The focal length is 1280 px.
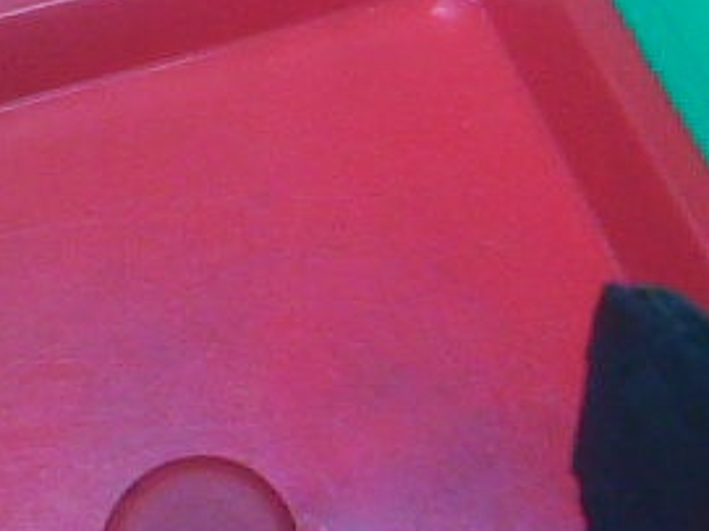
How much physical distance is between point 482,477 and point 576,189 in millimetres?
88

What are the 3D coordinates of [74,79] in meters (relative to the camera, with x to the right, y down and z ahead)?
(-0.082, -0.054, 0.368)

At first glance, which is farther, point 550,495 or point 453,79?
point 453,79

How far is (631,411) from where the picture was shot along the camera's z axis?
11.0cm

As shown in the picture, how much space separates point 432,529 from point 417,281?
65 mm

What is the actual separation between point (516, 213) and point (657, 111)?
0.048m

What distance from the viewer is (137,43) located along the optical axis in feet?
1.204

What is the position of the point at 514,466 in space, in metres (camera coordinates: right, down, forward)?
(0.040, 0.050, 0.341)

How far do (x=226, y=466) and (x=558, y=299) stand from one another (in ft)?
0.439

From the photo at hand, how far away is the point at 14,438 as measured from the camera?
13.00 inches

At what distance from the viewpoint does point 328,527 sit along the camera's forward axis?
0.330 m

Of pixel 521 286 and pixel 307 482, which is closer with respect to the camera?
pixel 307 482

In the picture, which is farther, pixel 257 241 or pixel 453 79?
pixel 453 79

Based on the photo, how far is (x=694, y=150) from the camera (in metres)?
0.354

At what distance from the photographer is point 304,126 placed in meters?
0.373

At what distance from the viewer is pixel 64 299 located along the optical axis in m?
0.345

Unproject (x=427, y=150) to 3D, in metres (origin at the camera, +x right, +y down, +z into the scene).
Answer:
(0.021, -0.033, 0.375)

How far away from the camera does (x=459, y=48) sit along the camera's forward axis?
0.390 meters

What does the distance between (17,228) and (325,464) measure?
0.105 m

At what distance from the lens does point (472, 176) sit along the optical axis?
37.3 centimetres

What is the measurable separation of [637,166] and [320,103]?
0.092 m
